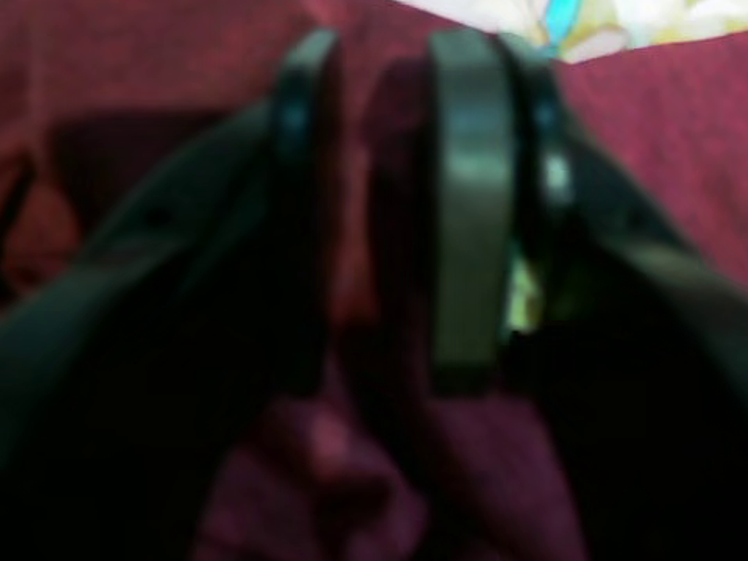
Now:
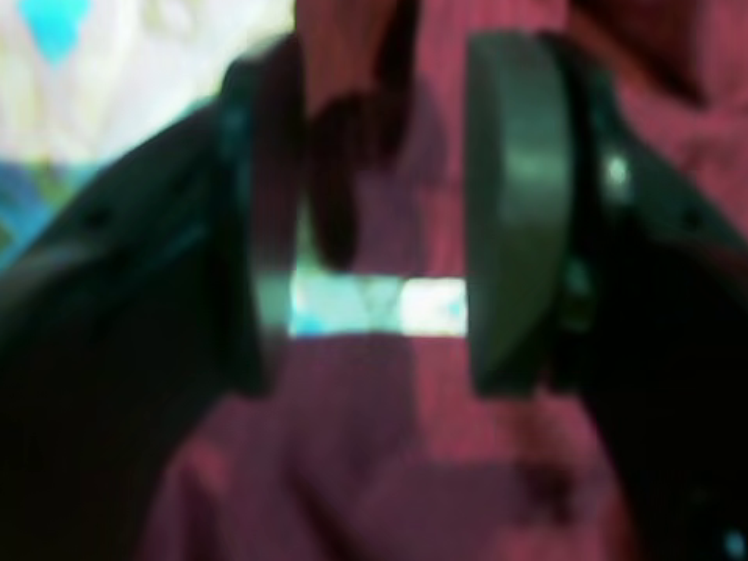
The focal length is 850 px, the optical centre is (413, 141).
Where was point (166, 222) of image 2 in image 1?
on the gripper
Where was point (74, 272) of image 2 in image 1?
on the gripper
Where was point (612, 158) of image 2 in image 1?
on the gripper
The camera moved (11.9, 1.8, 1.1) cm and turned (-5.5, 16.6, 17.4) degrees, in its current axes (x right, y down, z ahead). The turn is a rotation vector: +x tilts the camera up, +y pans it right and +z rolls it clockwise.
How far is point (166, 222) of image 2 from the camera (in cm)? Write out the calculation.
In image 1: it moves with the camera, so can't triangulate
Depth ~ 8.6 cm
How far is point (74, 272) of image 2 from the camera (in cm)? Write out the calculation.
In image 1: it moves with the camera, so can't triangulate
Depth ~ 7.6 cm
